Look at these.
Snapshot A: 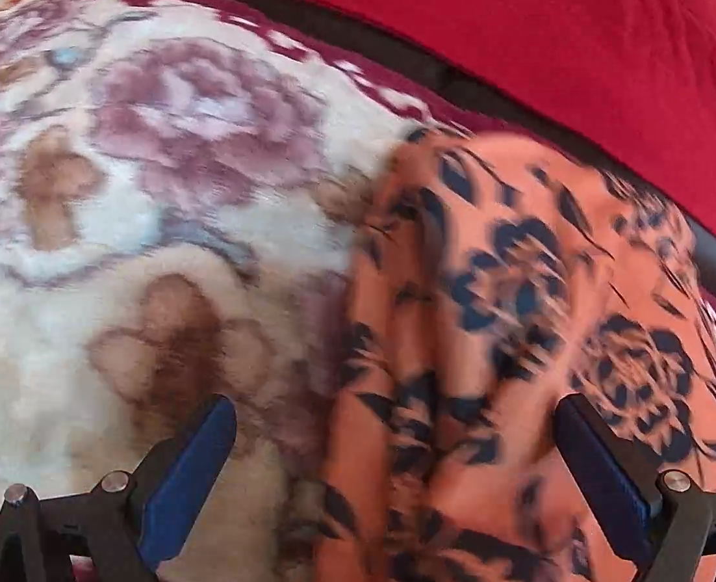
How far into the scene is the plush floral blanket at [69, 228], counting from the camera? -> 124 mm
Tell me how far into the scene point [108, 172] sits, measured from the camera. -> 141 mm
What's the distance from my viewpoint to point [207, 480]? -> 99 mm
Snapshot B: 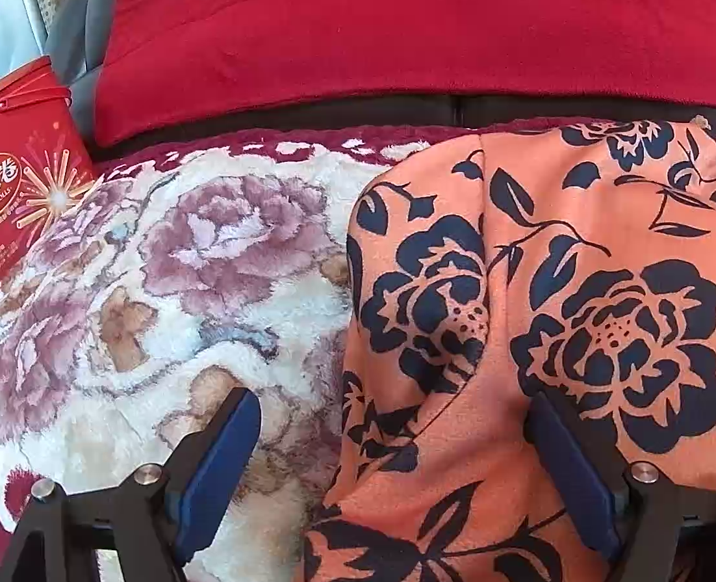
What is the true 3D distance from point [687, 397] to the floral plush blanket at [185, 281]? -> 252 mm
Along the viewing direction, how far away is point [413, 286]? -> 127 mm
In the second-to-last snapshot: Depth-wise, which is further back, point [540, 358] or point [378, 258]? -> Point [378, 258]
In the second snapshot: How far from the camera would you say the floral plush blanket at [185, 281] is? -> 232 mm
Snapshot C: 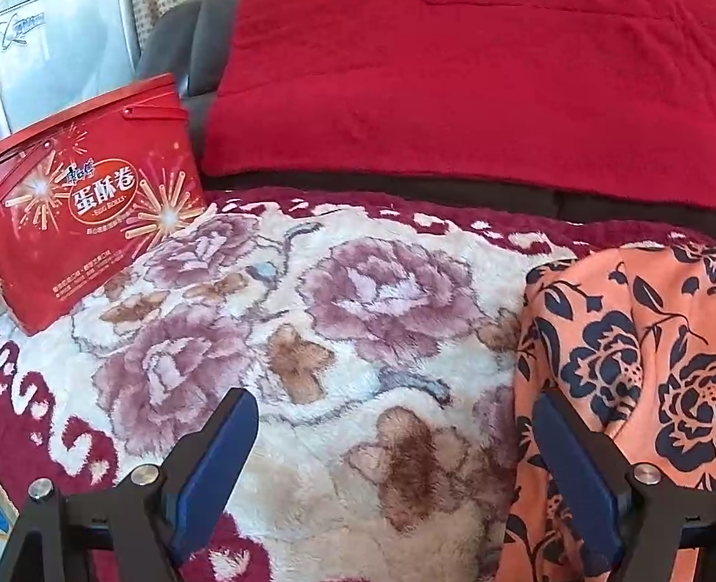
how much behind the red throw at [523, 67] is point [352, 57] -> 84 mm
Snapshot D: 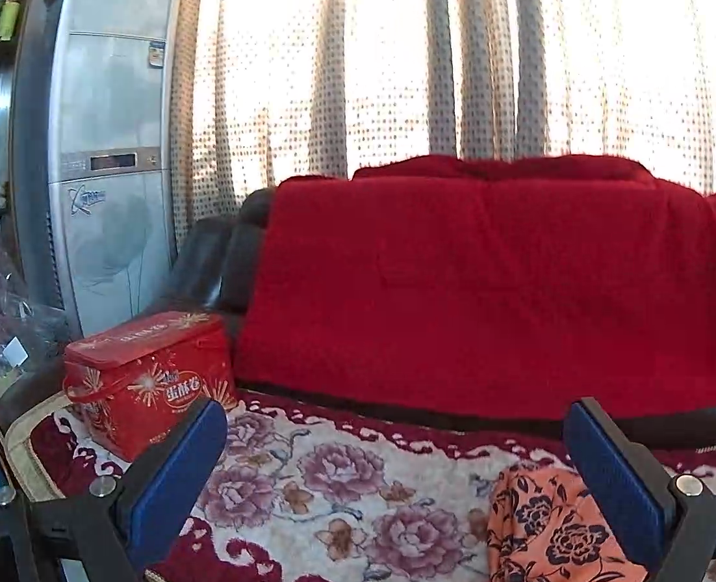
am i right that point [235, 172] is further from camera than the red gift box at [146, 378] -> Yes
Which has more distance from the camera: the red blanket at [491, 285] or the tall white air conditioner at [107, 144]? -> The tall white air conditioner
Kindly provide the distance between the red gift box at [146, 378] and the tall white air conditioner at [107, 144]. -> 920 mm
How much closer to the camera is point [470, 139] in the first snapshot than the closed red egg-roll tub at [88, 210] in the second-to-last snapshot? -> 207 mm
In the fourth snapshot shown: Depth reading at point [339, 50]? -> 1037 mm
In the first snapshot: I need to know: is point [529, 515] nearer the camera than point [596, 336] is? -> Yes
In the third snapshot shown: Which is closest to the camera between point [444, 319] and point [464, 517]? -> Point [464, 517]
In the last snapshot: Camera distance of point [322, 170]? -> 1171 mm
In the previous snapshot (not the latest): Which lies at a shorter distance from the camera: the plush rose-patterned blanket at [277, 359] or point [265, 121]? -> The plush rose-patterned blanket at [277, 359]
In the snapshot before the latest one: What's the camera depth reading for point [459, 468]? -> 200 mm
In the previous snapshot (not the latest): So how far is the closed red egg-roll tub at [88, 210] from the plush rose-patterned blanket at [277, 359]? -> 293 mm
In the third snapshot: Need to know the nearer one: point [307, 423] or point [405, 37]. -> Point [307, 423]
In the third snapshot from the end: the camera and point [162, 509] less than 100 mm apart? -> Yes
